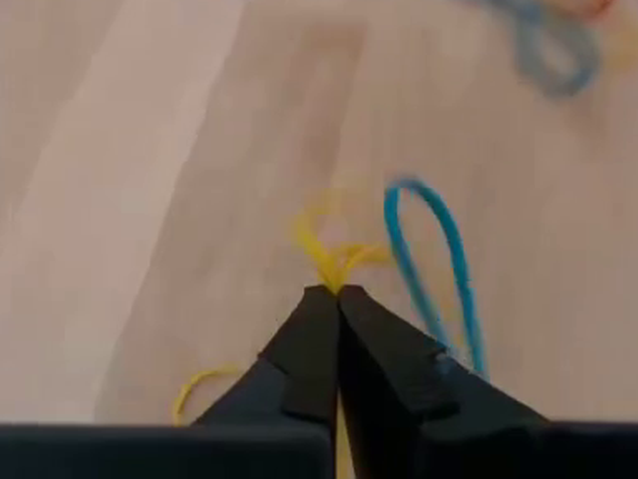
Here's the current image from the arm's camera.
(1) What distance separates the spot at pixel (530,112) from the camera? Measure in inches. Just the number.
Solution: 8.0
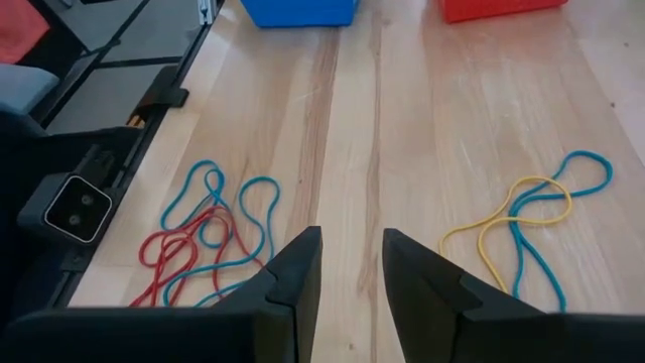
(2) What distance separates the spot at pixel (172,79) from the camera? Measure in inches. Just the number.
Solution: 15.3
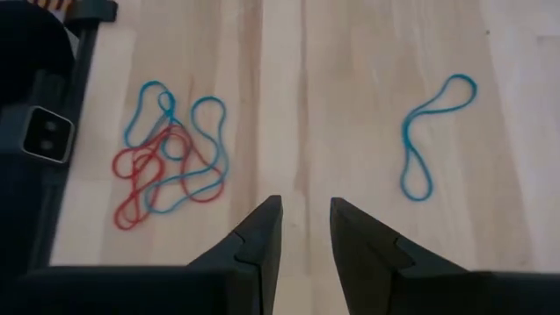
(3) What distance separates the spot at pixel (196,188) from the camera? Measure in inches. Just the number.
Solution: 10.4
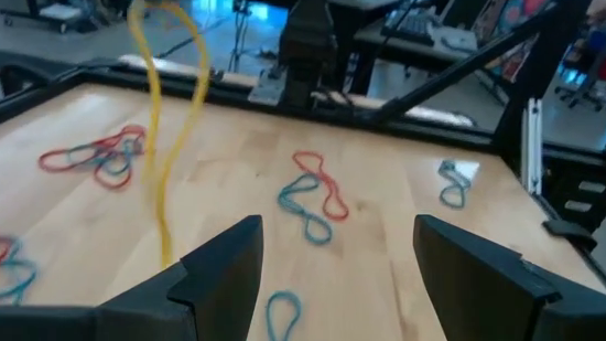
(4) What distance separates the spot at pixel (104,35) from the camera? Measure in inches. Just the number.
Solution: 145.4
